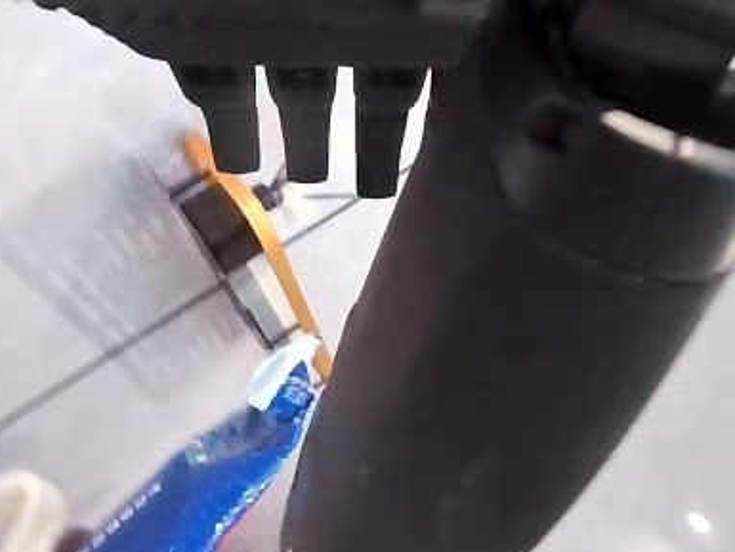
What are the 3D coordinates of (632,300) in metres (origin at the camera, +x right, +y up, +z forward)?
(0.024, -0.002, 0.052)

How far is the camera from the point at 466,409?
6.5cm

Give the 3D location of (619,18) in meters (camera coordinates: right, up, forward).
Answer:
(0.021, 0.022, 0.047)

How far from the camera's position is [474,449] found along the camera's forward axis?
0.07 m

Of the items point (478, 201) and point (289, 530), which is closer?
point (478, 201)

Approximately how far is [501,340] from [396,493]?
0.03 m

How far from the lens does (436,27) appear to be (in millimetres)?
65

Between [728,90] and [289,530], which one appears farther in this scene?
[289,530]

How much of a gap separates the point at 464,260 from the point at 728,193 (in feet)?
0.08

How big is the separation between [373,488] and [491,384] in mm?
30

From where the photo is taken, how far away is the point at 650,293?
52mm

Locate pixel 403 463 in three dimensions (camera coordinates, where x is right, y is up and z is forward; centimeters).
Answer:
(0.5, -2.4, 7.5)

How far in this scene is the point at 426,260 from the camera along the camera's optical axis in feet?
0.20

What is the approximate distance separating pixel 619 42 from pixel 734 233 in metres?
0.02

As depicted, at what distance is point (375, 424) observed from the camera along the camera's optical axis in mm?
75

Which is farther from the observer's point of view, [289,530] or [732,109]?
[289,530]

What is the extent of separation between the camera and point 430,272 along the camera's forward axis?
0.06m

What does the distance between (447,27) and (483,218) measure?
0.03m

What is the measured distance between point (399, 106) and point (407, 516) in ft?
0.28

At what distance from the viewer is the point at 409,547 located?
8.2cm

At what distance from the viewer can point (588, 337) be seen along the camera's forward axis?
55mm
